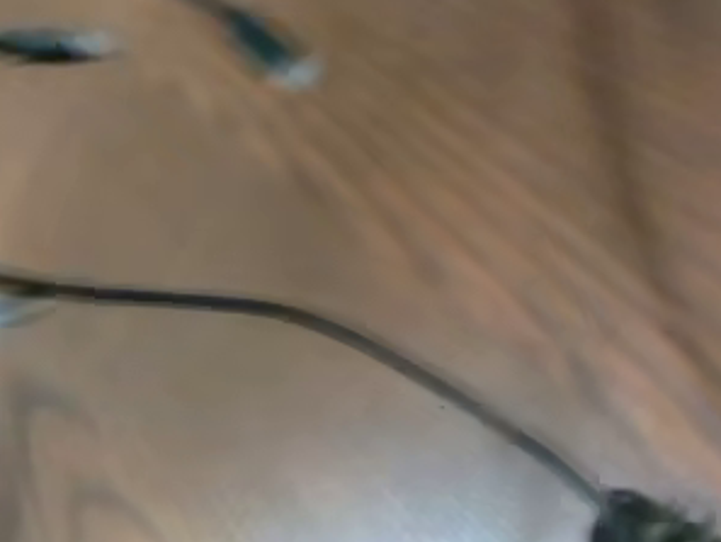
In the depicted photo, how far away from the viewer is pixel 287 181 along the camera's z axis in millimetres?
409

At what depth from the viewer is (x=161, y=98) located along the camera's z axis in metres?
0.483

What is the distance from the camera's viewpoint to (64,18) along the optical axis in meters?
0.571

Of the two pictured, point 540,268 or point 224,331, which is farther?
point 224,331

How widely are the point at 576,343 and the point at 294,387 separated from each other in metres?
0.127

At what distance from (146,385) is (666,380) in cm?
25.7

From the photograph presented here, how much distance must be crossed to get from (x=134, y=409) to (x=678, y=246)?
0.907 feet

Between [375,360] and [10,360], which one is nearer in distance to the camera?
[375,360]

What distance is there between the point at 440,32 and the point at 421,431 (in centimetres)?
18.4

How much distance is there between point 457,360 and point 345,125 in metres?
0.135

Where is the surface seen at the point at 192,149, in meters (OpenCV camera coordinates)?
(-0.098, -0.071, 0.453)

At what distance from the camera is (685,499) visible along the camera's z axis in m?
0.280

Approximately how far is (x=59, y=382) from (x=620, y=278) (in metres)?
0.324

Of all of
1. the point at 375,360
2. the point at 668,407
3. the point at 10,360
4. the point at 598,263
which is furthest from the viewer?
the point at 10,360

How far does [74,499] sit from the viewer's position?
0.430 meters

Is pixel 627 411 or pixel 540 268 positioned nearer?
pixel 627 411

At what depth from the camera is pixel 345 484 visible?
1.129 feet

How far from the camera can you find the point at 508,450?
1.029ft

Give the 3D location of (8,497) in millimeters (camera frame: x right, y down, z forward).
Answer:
(-220, 143, 461)

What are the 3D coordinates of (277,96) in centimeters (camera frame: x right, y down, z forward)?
(-4.6, -9.4, 42.8)

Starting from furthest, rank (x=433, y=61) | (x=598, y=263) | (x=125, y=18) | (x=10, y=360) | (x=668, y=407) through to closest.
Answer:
(x=125, y=18)
(x=10, y=360)
(x=433, y=61)
(x=598, y=263)
(x=668, y=407)

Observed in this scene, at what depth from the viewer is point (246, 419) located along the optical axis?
38.1cm

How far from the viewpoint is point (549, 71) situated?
0.349m
